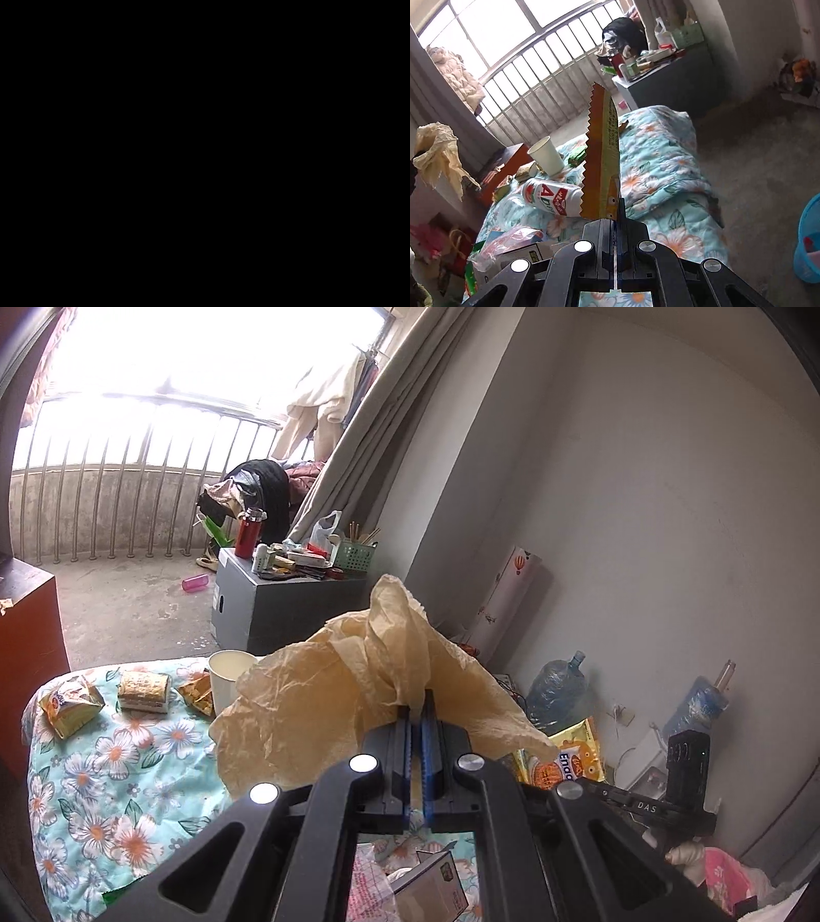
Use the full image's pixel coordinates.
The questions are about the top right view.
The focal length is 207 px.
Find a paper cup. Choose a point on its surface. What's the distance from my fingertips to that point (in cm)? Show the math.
Where the fingertips would meet: pixel (619, 212), depth ~ 12.9 cm
Paper cup: pixel (547, 156), depth ~ 48.5 cm
Ahead = object depth - fingertip depth = 48.5 - 12.9 = 35.6 cm
Right of the fingertips ~ -17.6 cm
Down from the fingertips ~ -3.5 cm
Total distance = sqrt(ahead**2 + right**2 + down**2) = sqrt(35.6**2 + (-17.6)**2 + (-3.5)**2) = 39.9 cm
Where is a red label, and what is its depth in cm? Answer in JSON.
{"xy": [560, 201], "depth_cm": 33.9}
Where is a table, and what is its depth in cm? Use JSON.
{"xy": [666, 150], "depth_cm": 38.1}
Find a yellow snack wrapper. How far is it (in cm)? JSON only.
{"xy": [600, 153], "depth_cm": 10.2}
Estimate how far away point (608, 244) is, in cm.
8.8
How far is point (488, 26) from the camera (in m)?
1.69
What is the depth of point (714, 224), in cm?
24.6
